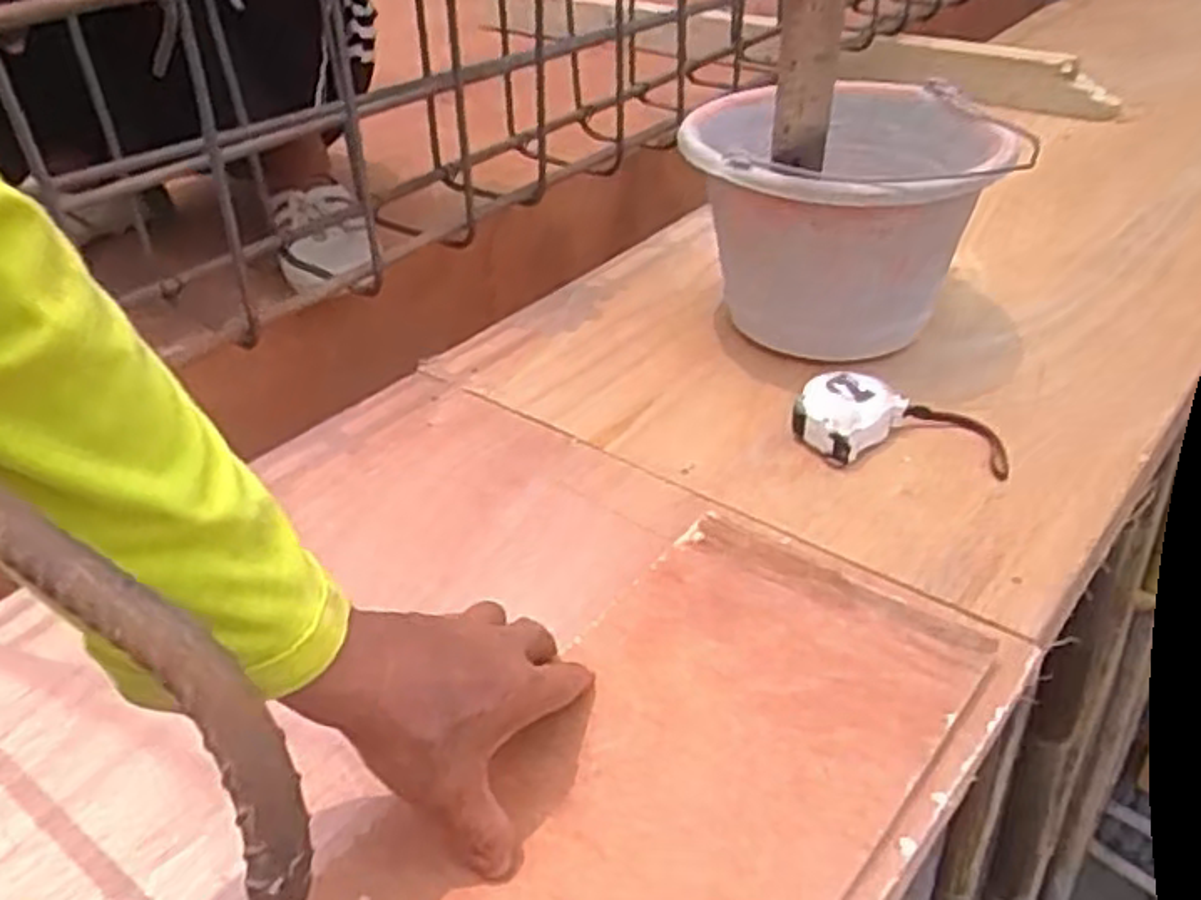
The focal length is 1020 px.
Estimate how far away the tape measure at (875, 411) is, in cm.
72.0
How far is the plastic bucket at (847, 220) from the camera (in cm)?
80.9
